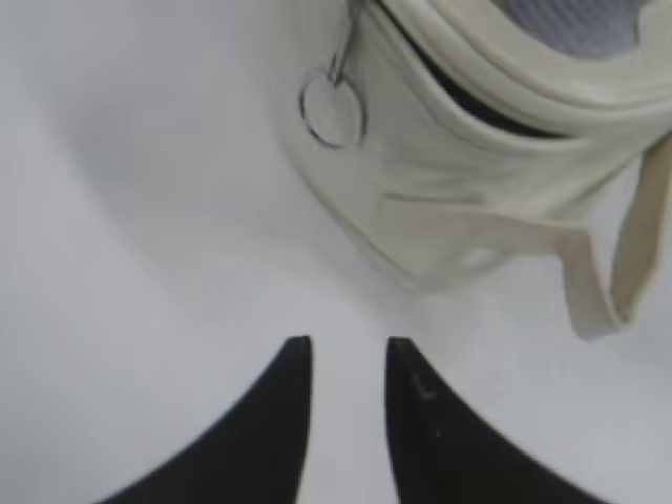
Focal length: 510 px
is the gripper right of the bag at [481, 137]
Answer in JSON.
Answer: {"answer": false}
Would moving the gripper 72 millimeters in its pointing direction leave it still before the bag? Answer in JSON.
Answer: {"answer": false}
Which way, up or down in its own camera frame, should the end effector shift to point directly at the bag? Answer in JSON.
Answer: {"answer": "up"}
